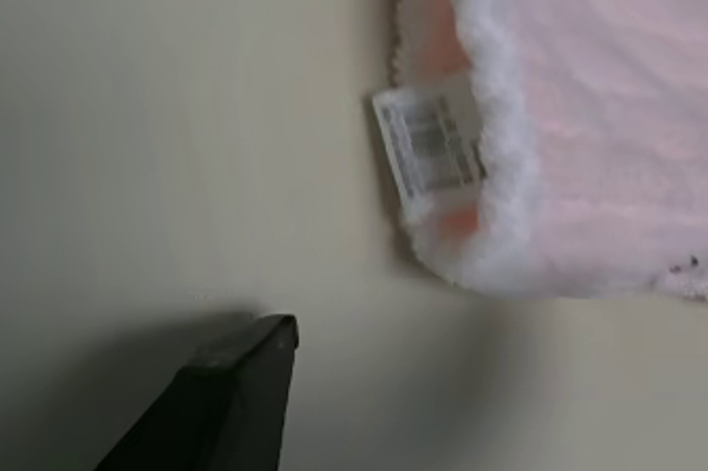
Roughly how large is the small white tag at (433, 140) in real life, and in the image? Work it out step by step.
True size ~ 2.4 cm
Edges: (418, 85), (452, 208)
Size in the image = sqrt((452 - 418)**2 + (208 - 85)**2) = 128 px
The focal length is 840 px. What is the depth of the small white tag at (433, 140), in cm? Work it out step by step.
Depth = focal length * true size / size in the image = 840 * 2.4 / 128 = 15.8 cm
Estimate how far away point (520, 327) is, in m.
0.18
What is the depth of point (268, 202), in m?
0.15
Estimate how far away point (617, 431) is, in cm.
19.9
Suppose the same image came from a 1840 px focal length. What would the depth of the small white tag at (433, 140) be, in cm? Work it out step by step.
Depth = focal length * true size / size in the image = 1840 * 2.4 / 128 = 34.5 cm
